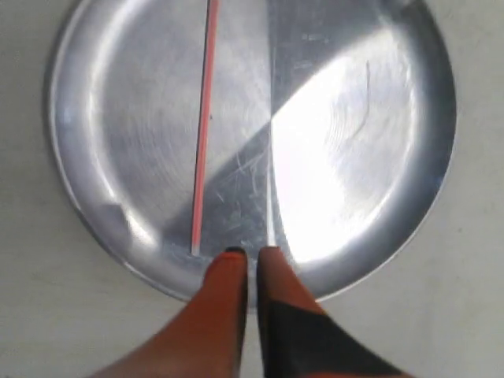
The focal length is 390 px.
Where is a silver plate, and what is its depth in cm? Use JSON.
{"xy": [333, 120], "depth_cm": 24.1}
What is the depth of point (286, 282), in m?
0.093
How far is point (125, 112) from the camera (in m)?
0.216
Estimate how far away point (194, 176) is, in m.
0.227
